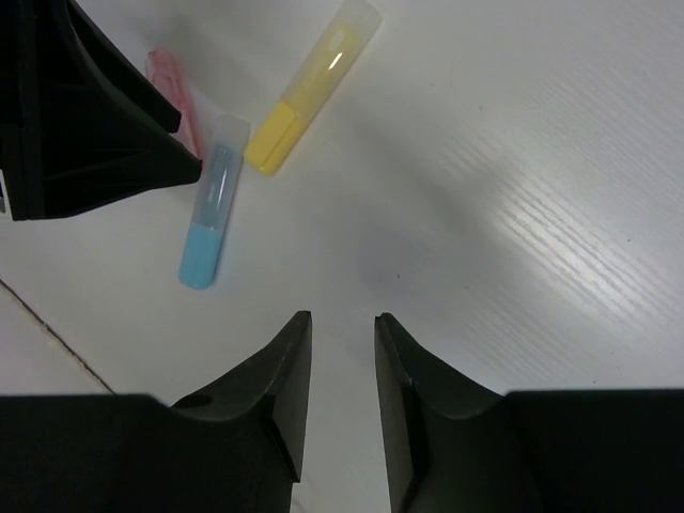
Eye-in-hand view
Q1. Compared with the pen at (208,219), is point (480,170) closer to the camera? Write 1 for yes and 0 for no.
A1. 1

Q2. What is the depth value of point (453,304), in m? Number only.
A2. 0.254

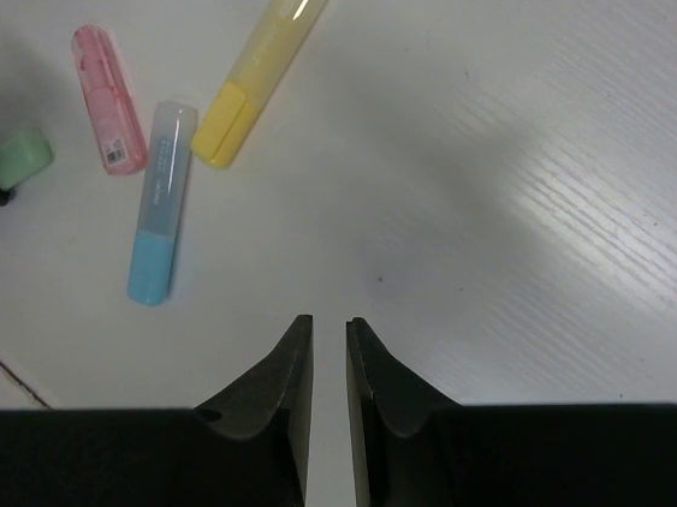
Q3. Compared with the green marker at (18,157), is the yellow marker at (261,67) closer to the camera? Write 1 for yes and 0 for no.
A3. 1

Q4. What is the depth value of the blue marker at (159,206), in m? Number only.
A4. 0.266

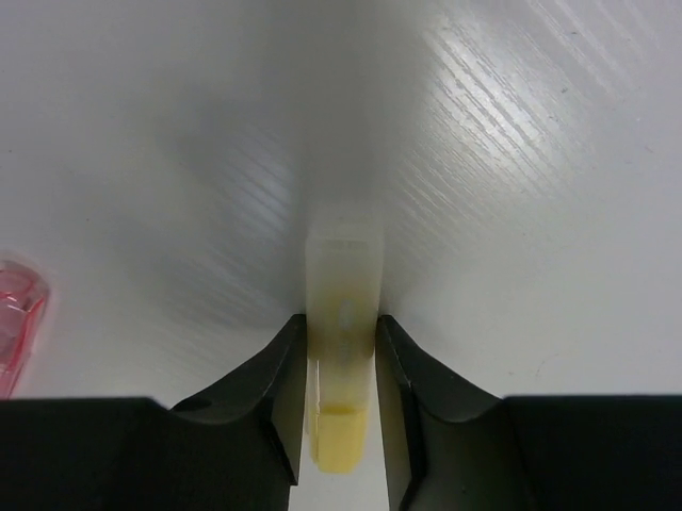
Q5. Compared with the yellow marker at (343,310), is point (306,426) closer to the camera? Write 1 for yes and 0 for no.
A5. 0

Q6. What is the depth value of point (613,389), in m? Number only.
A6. 0.164

